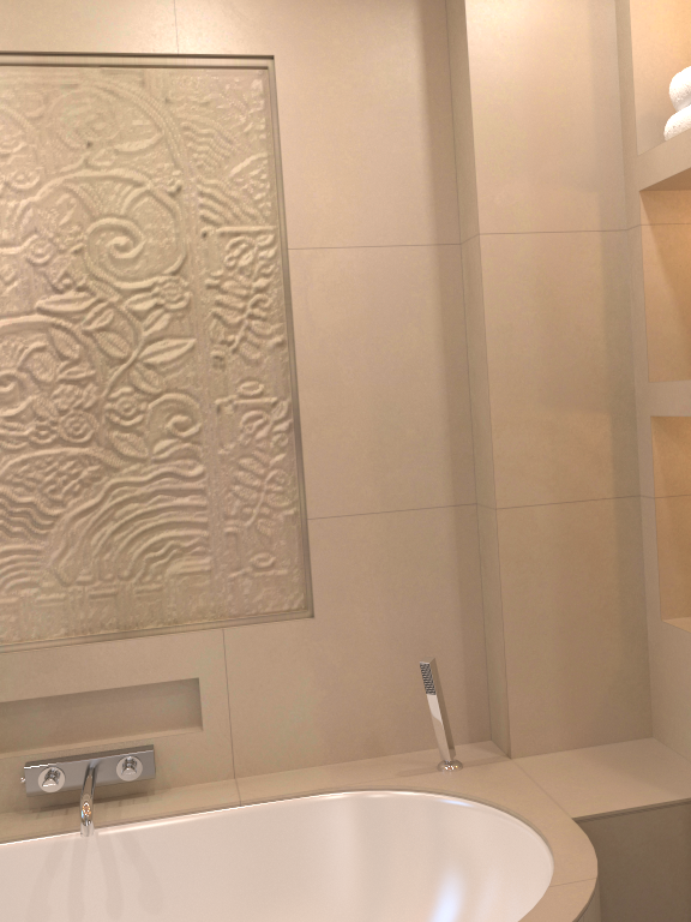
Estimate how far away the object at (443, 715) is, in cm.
247.3
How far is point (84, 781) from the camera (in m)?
2.27
